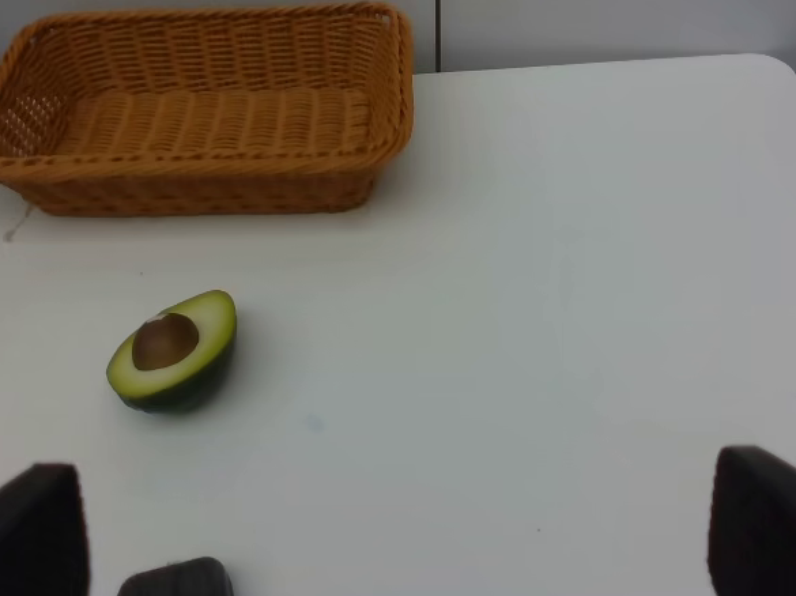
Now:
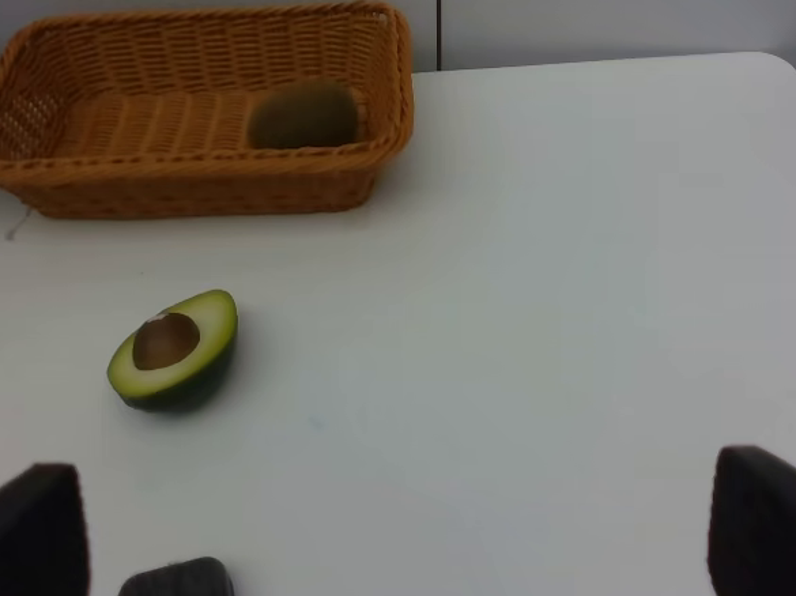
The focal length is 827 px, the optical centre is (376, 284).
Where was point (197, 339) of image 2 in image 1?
[197, 339]
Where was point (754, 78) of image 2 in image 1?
[755, 83]
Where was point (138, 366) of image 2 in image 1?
[137, 367]
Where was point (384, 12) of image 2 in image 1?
[387, 14]
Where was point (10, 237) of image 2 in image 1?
[9, 237]
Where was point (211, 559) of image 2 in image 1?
[210, 559]
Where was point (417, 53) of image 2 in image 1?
[417, 54]
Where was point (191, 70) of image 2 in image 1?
[193, 69]
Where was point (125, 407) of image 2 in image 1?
[125, 407]
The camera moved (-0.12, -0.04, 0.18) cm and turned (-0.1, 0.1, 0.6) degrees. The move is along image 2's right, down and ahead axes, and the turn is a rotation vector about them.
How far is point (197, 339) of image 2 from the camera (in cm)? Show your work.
Match in image 1: (197, 339)
Lens distortion: small
With the camera's turn undone = (197, 339) rotated by (0.1, -0.1, -0.6) degrees = (196, 339)
Parallax in x = 196 − 197 = -1 px, too small to triangulate
Depth ≈ 44.5 cm
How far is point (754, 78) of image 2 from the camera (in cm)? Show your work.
Match in image 1: (755, 83)
Lens distortion: small
With the camera's turn undone = (755, 83) rotated by (0.1, -0.1, -0.6) degrees = (751, 78)
Parallax in x = 751 − 754 = -3 px, too small to triangulate
Depth ≈ 63.5 cm
